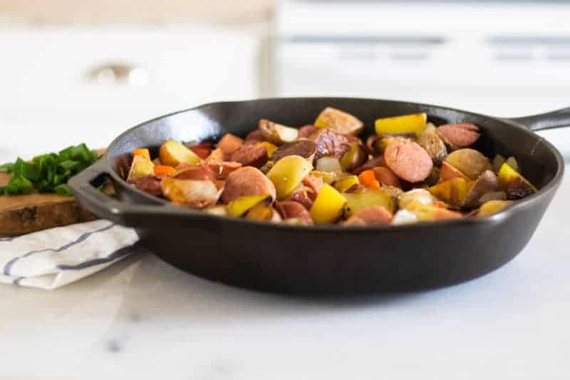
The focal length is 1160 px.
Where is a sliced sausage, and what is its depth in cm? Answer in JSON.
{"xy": [246, 184], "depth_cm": 75.6}
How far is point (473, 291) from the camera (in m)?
0.742
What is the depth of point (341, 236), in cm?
65.6
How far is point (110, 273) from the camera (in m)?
0.779
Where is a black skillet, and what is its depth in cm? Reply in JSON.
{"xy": [326, 244], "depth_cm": 66.1}
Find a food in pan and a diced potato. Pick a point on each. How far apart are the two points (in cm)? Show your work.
Food in pan: at (335, 172), depth ≈ 87.3 cm
Diced potato: at (190, 192), depth ≈ 74.7 cm
Gap across the image ≈ 10.0 cm
Depth gap = 87.3 - 74.7 = 12.6 cm
Total distance = √(gap across the image² + depth gap²) = √(10.0² + 12.6²) = 16.1 cm
